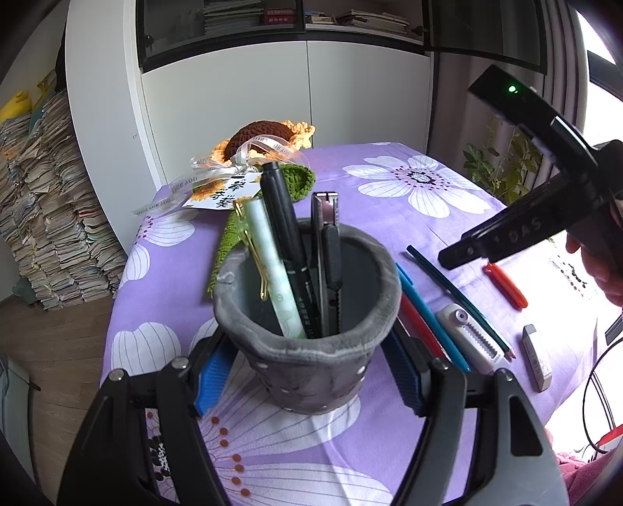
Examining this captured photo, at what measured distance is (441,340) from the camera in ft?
0.500

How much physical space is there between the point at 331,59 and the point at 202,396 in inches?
33.62

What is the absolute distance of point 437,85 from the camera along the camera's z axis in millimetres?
732

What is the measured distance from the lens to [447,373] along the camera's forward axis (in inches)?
2.55

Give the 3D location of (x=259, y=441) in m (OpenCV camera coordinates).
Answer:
(-0.034, 0.117, 0.113)

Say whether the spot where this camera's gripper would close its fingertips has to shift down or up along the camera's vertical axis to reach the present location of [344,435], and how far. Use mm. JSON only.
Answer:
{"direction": "down", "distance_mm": 77}

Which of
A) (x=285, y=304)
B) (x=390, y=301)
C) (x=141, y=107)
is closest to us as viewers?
(x=390, y=301)

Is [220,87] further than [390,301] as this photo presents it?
Yes

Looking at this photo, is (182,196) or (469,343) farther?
(182,196)

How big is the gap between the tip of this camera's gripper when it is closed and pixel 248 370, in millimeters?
69

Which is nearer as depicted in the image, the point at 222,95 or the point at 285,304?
the point at 285,304

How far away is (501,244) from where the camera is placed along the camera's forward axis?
0.105 meters

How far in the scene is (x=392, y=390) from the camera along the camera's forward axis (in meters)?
0.136

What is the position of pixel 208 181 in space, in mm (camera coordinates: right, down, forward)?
(-144, -99, 295)

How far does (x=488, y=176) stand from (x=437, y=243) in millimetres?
515

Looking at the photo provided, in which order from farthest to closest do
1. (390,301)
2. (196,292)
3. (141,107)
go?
(141,107) > (196,292) > (390,301)

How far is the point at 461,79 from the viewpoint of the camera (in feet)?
2.007

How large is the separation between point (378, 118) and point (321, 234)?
2.854ft

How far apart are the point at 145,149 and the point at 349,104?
68.3 cm

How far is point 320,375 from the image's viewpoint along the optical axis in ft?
0.230

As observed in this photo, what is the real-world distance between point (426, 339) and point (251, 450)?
0.481 ft

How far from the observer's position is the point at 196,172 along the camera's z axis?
0.295 metres

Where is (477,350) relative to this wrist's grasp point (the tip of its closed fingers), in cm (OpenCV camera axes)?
(12.3, 3.7, 0.7)

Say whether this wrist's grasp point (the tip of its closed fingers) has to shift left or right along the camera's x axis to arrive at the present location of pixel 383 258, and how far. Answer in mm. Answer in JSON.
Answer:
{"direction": "right", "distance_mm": 28}

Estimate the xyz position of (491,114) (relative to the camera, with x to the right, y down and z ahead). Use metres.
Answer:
(0.635, -0.500, 0.559)

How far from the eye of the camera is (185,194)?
1.001 ft

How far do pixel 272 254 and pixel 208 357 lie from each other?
49 mm
